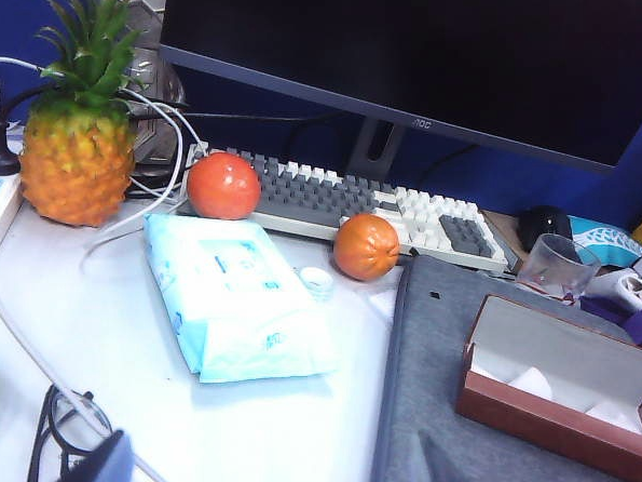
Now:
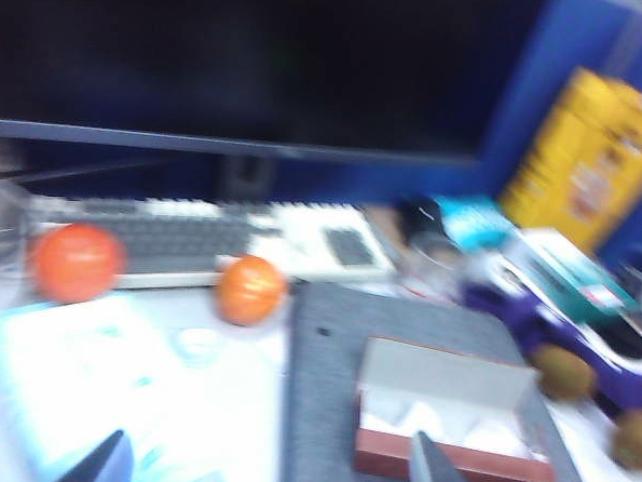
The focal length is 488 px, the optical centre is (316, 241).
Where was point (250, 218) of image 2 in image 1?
[374, 193]
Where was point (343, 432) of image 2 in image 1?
[448, 380]
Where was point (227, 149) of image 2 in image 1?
[368, 113]
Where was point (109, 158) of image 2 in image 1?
[259, 121]
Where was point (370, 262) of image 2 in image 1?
[486, 254]
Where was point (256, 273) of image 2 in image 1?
[378, 229]
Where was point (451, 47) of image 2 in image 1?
[605, 42]
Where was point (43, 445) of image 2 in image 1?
[186, 308]
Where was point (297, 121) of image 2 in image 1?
[438, 96]
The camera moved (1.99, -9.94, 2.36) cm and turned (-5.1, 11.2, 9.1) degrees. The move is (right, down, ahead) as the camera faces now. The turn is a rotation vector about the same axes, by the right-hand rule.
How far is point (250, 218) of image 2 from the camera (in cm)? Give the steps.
Same point in image 1: (374, 193)
Lens distortion: small
Corrected for the turn = (374, 193) rotated by (5.1, -11.2, -9.1) degrees = (267, 148)
Disparity in y = 148 - 218 = -70 px
Pixels from centre = 148 - 241 = -93 px
Depth = (focal length · move down - pixels from centre · move ahead) / disparity = (488 · (-9.94) - (-93) · 2.36) / (-70) = (-4850.72 - (-219.48)) / (-70) = -4631.24 / (-70) = 66.2 cm
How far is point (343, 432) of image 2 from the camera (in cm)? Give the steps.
Same point in image 1: (448, 380)
Lens distortion: small
Corrected for the turn = (448, 380) rotated by (5.1, -11.2, -9.1) degrees = (364, 316)
Disparity in y = 316 - 432 = -116 px
Pixels from centre = 316 - 241 = 75 px
Depth = (focal length · move down - pixels from centre · move ahead) / disparity = (488 · (-9.94) - 75 · 2.36) / (-116) = (-4850.72 - 177) / (-116) = -5027.72 / (-116) = 43.3 cm
